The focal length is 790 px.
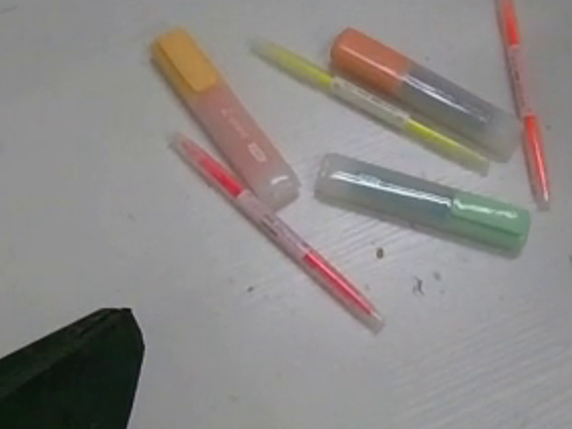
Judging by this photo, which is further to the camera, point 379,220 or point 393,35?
point 393,35

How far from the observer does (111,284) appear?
16.25 inches

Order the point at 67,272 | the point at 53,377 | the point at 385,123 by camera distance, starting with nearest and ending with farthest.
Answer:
the point at 53,377, the point at 67,272, the point at 385,123

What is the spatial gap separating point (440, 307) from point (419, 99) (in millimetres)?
118

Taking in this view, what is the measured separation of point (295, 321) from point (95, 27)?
0.205 m

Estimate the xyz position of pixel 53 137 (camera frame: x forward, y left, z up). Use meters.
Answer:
(0.443, 0.122, 0.040)

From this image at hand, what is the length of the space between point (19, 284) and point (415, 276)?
0.200m

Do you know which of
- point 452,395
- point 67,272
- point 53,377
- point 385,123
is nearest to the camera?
point 53,377

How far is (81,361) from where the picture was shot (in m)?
0.129

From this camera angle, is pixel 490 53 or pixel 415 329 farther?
pixel 490 53

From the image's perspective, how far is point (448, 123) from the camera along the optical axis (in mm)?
439

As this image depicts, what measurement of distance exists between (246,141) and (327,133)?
46mm

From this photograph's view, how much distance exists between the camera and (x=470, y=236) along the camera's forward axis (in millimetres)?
415

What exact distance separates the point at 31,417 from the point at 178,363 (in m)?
0.289

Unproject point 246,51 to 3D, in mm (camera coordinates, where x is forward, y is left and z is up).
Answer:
(463, 21, 93)

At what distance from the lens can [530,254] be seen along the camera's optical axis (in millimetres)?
416

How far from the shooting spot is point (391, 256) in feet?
1.367

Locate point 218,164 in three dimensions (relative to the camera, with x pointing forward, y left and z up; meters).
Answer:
(0.433, 0.035, 0.027)

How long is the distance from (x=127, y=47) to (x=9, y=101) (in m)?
0.070

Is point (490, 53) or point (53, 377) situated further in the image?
point (490, 53)

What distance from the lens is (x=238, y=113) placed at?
43.7cm

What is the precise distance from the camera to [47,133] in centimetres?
44.4

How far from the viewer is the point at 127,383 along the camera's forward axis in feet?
0.488
